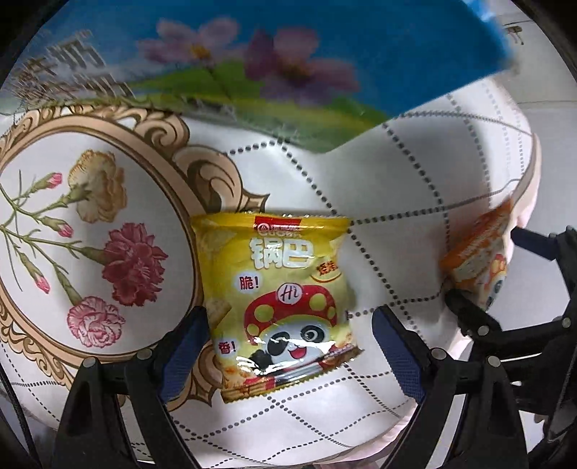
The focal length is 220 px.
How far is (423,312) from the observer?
0.130m

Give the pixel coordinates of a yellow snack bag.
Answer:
(278, 303)

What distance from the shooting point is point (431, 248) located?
121mm

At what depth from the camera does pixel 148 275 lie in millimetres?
102

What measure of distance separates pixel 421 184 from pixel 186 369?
0.503 ft

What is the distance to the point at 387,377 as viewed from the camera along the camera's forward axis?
0.453 ft

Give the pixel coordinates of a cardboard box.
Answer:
(325, 65)

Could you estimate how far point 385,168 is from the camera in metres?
0.117

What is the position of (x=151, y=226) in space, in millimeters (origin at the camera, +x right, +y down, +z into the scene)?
(-75, -10, 103)

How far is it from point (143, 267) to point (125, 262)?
0.038ft

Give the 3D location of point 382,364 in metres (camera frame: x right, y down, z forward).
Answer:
(0.068, 0.089, 0.136)

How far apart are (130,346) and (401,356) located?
14.2cm

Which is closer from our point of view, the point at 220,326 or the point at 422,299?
the point at 220,326

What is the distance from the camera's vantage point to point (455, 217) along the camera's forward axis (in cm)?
11.3

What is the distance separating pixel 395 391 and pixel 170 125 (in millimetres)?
251

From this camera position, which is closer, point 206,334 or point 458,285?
point 206,334

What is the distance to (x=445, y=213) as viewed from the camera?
0.369ft

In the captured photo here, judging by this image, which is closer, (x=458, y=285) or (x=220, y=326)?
(x=220, y=326)

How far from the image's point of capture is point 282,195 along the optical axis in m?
0.121

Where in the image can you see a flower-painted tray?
[94,249]
